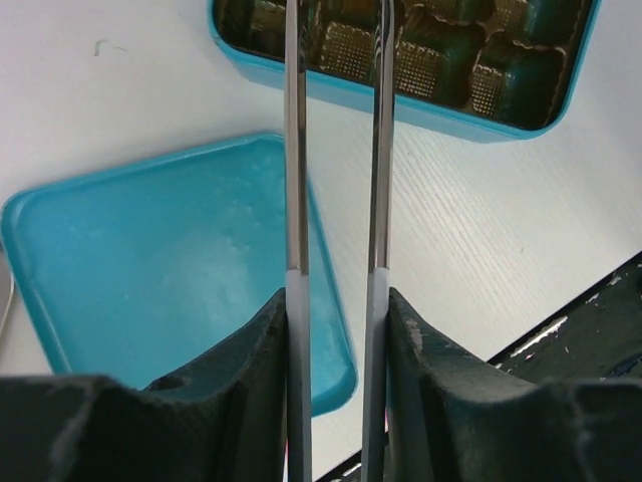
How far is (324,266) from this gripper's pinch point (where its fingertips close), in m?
0.131

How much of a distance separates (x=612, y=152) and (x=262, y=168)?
0.227 metres

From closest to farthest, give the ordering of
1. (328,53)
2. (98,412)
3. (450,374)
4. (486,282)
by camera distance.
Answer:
(98,412), (450,374), (328,53), (486,282)

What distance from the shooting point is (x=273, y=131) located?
0.874 ft

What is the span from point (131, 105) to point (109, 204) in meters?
0.061

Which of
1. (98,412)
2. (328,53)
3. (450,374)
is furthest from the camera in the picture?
(328,53)

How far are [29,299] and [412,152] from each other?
25.4 centimetres

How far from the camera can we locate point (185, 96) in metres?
0.262

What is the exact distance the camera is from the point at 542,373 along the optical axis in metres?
0.297

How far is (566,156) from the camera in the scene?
0.272 m

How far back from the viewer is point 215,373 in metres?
0.079

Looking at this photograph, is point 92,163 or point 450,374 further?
point 92,163

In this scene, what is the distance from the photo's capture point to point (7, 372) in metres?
0.289

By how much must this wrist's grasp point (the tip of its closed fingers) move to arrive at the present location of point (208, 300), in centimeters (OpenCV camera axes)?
(-7.8, 1.9, 13.3)

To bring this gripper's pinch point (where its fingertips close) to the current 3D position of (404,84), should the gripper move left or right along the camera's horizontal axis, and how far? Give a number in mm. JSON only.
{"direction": "right", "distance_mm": 44}

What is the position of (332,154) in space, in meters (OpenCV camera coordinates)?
(0.007, -0.054, 0.269)

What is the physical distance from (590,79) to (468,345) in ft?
0.622

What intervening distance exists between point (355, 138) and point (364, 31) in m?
0.063

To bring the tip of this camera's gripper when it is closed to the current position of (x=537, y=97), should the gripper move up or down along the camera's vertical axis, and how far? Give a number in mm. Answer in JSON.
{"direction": "up", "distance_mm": 95}

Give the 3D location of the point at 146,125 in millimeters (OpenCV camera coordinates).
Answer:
(-104, -69, 264)

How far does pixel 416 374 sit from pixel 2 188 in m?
0.289

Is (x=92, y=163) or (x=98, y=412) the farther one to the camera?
(x=92, y=163)

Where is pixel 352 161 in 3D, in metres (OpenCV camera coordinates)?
(0.020, -0.050, 0.270)

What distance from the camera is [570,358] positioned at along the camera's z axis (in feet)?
0.970

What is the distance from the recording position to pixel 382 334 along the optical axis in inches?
4.70

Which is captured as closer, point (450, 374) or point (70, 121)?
point (450, 374)

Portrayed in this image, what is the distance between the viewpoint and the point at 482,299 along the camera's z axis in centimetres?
28.8
